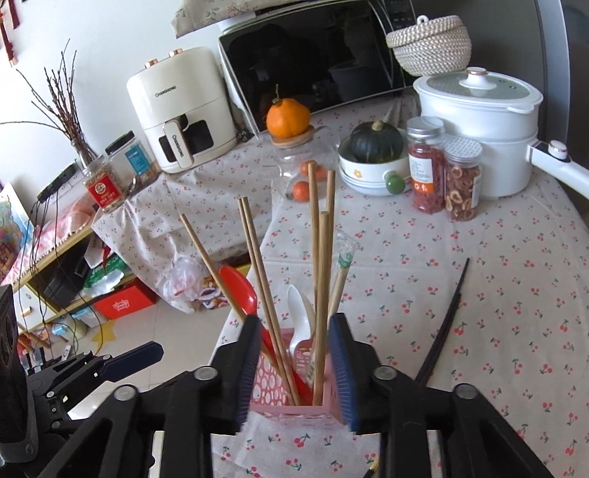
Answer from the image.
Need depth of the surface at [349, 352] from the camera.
It's roughly 3 inches from the lens.

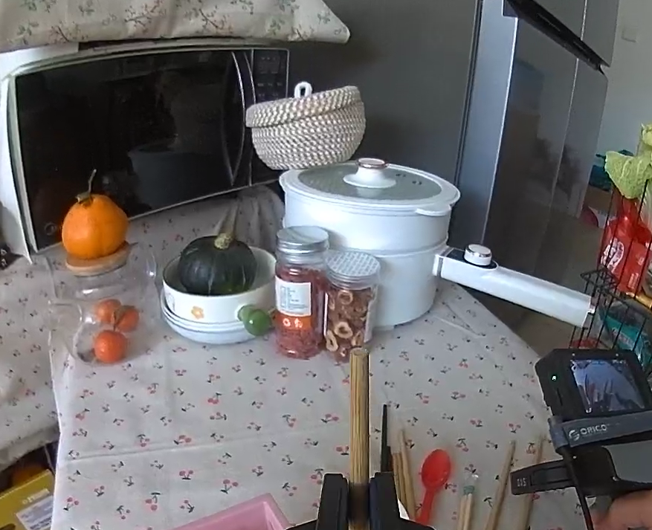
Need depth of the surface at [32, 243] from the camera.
It's roughly 21 inches from the lens.

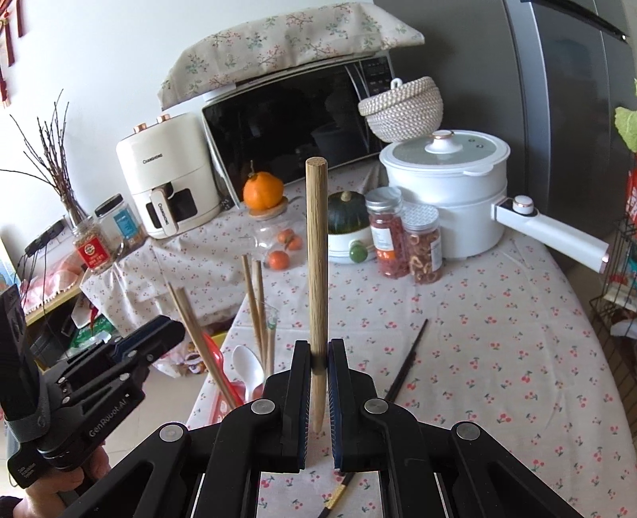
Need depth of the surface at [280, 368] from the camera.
It's roughly 16 inches from the lens.

